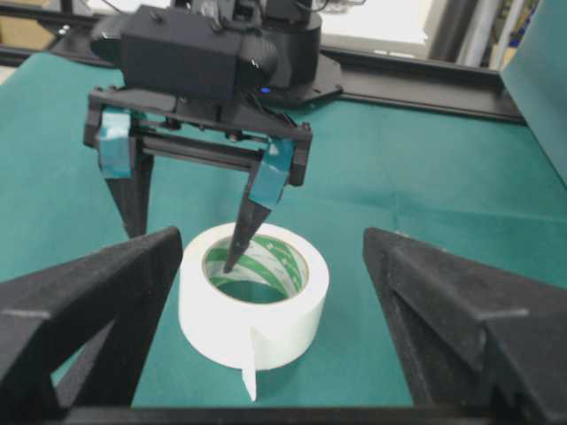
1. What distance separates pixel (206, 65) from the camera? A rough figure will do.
0.27 m
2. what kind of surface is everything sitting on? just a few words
a flat green surface
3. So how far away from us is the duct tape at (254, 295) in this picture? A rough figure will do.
0.47 m
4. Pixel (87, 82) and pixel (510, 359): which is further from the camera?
Pixel (87, 82)
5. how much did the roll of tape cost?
i can't tell the price of the tape from a photo.
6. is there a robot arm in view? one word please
yes
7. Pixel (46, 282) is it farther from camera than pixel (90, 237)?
No
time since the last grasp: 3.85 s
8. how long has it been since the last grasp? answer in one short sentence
it's been 3.85 s since the last grasp.
